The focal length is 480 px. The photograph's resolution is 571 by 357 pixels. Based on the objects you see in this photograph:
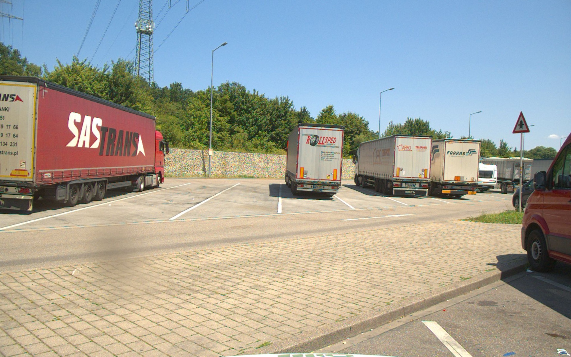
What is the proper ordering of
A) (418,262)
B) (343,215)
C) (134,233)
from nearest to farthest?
(418,262), (134,233), (343,215)

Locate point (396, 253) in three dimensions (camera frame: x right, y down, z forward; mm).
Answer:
(1938, 1359, 8774)

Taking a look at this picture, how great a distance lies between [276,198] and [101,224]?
13.3m

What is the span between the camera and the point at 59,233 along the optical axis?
453 inches

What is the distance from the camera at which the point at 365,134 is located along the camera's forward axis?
7317cm

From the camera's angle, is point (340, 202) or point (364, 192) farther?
point (364, 192)

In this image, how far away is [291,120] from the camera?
2412 inches

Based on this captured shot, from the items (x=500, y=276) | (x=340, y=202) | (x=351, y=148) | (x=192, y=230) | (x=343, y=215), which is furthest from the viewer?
(x=351, y=148)

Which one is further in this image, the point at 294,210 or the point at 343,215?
the point at 294,210

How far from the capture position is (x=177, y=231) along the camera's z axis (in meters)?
12.3

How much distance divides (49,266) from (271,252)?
3.51 m

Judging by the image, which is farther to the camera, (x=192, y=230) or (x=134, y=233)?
(x=192, y=230)

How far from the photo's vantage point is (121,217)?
15.4 metres

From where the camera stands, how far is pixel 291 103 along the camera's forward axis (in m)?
62.2

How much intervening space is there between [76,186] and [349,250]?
1245cm

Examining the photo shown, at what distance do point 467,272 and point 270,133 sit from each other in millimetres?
52951

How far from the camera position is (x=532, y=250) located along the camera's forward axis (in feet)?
27.6

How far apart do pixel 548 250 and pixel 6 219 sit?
13887 millimetres

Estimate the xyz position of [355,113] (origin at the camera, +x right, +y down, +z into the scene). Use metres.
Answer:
(10.30, -9.24, 75.27)

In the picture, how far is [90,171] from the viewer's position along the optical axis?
61.8 feet

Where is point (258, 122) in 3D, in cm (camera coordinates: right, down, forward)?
(-382, -605, 5733)

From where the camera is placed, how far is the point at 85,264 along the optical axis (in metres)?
6.82

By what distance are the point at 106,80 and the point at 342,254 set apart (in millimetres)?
41712
